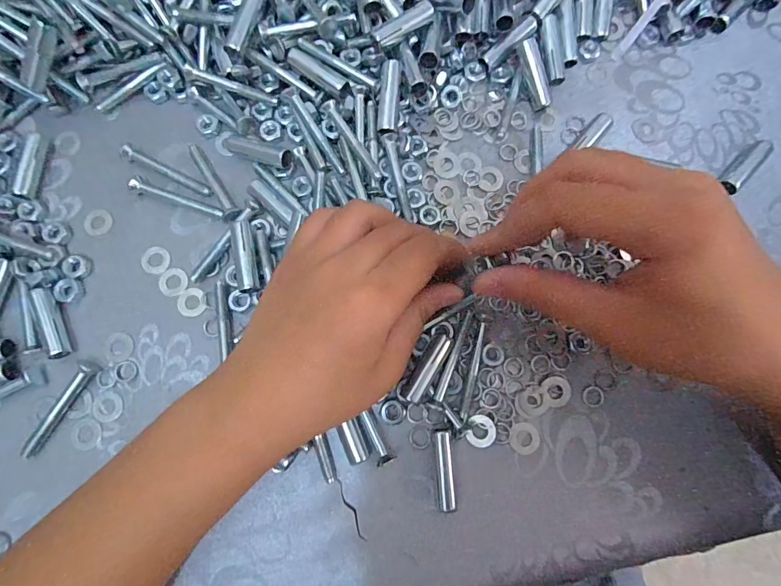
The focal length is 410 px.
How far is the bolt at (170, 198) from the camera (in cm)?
24.0
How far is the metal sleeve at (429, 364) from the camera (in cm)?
21.8
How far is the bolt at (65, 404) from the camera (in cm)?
21.9
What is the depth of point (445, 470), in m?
0.210
